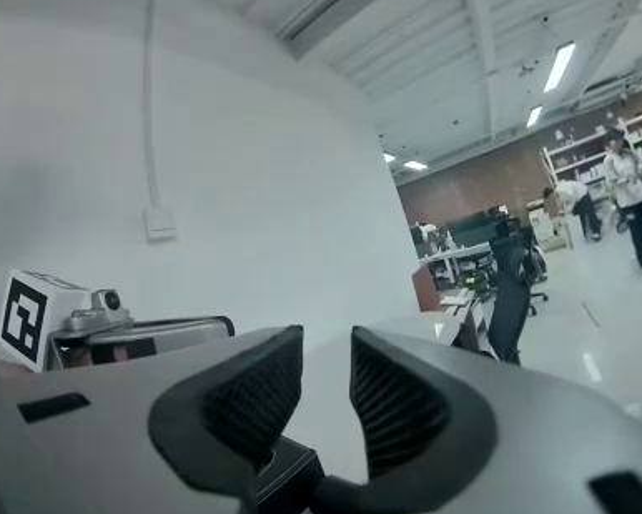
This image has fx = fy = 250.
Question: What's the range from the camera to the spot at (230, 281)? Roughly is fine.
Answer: 81 cm

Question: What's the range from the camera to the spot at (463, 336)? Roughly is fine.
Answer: 163 cm

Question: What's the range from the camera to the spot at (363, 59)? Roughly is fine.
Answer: 173 cm

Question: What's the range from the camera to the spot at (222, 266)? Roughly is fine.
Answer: 80 cm

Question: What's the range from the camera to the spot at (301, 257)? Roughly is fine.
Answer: 109 cm

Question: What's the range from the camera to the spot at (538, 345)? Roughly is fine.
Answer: 182 cm

